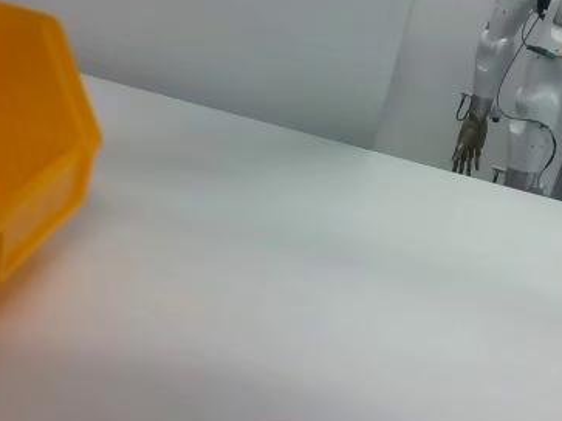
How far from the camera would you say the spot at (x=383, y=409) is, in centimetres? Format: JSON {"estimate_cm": 44.5}
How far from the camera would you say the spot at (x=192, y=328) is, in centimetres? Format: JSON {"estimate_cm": 47.3}
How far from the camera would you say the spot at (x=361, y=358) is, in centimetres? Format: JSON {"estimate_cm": 48.3}
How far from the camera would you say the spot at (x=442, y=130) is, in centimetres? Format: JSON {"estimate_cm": 274.6}
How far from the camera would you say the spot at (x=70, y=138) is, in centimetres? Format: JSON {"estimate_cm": 50.3}
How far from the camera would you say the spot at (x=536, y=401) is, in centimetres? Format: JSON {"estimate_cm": 48.5}
